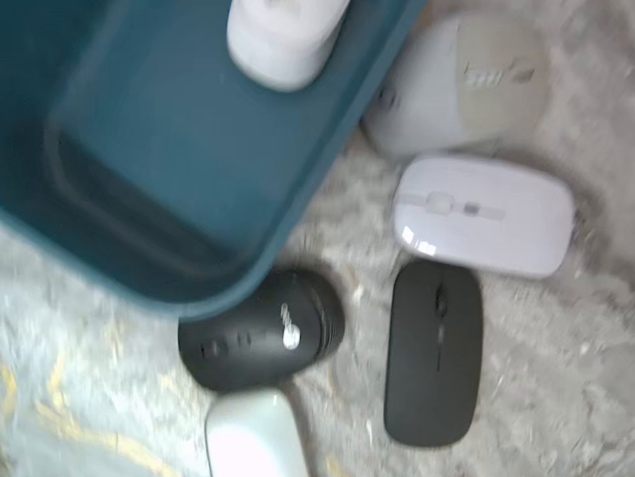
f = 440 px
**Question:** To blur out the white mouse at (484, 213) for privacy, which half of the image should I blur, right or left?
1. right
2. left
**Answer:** 1

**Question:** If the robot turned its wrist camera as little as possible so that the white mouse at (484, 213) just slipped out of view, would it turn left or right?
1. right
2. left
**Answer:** 2

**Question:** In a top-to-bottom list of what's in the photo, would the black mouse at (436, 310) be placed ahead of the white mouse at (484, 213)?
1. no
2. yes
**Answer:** 1

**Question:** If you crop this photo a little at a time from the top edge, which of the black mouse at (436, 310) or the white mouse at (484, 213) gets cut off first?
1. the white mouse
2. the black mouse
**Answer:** 1

